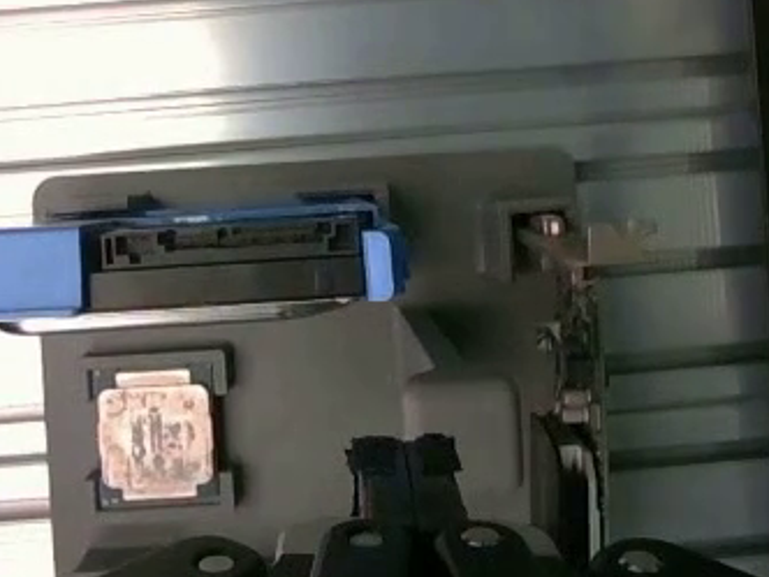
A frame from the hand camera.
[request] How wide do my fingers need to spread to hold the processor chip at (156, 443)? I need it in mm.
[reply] 43 mm.
